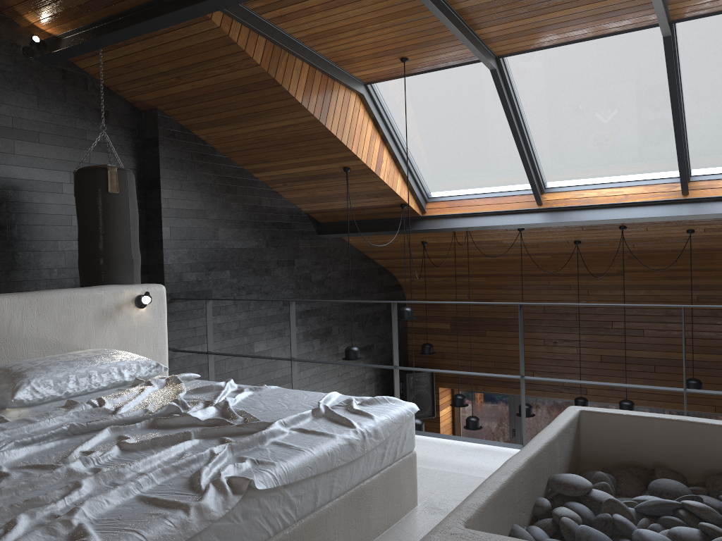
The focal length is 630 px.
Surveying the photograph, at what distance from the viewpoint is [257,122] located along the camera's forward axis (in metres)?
5.57

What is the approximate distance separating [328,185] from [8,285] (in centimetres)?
317

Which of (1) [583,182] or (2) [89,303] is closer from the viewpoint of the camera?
(2) [89,303]

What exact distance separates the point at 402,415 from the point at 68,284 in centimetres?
363

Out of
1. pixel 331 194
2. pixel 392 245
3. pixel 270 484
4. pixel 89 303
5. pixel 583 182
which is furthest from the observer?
pixel 392 245

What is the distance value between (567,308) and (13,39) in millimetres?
6841

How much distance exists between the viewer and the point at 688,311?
757 centimetres

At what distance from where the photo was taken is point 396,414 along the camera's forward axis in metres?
2.46

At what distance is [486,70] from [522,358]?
9.03 ft

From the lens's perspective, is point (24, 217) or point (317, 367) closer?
point (24, 217)

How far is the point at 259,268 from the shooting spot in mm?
6727

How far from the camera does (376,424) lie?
7.63ft

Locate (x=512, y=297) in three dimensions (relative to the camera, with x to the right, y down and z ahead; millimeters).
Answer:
(2099, 395, 8679)

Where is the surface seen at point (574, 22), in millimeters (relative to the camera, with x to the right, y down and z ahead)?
(1578, -1819, 4612)

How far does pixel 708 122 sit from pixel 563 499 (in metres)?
4.30

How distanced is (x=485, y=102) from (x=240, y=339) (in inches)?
133

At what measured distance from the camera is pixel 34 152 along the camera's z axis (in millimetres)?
4816

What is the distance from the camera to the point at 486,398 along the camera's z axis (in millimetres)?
9475

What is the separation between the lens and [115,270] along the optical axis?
446cm

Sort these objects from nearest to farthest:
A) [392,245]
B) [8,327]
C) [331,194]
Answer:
[8,327] → [331,194] → [392,245]

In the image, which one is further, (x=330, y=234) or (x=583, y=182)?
(x=330, y=234)

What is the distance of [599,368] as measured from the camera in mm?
8130

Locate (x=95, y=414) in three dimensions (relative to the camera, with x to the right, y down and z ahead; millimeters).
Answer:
(-1077, 590, 2536)
